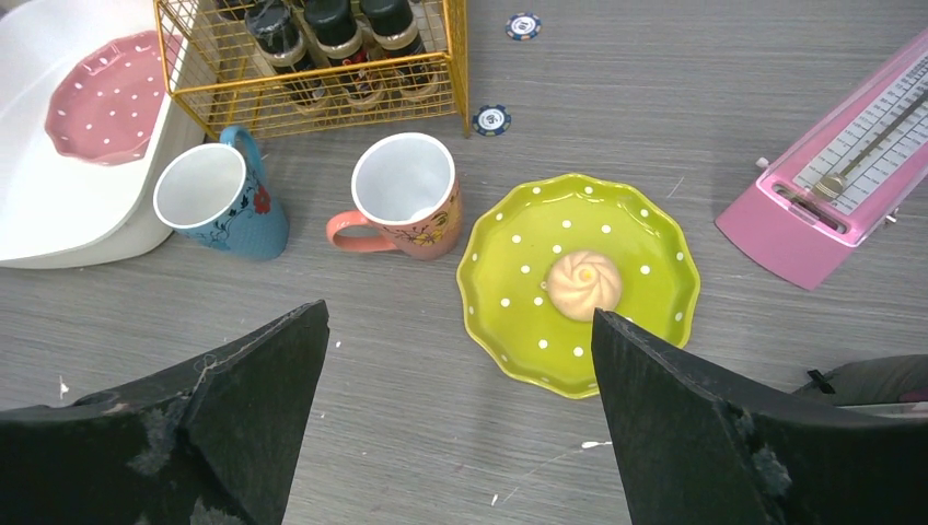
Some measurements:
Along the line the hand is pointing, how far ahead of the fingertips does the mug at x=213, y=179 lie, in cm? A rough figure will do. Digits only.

24

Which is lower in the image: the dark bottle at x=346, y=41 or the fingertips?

The fingertips

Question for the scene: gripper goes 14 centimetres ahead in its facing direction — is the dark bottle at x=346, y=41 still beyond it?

Yes

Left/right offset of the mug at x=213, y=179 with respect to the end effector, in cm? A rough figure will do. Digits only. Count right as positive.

-22

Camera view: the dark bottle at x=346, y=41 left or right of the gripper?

left

